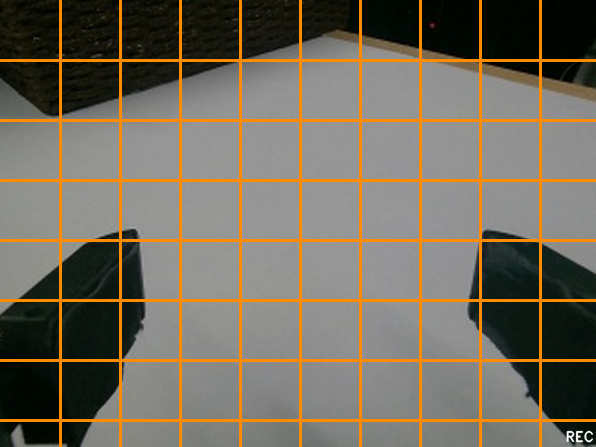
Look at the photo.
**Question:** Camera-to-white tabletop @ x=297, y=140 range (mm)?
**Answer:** 288mm

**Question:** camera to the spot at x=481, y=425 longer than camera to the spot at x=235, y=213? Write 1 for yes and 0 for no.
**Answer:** 0

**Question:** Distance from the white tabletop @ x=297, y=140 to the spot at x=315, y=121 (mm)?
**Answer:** 33mm

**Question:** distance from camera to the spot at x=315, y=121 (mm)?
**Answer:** 311mm

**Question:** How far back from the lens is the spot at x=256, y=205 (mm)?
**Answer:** 227mm

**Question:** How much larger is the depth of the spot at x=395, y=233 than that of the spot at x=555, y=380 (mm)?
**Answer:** 138mm

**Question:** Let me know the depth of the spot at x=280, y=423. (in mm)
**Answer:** 135mm

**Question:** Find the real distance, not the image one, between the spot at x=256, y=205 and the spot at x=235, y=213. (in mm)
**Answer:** 13mm

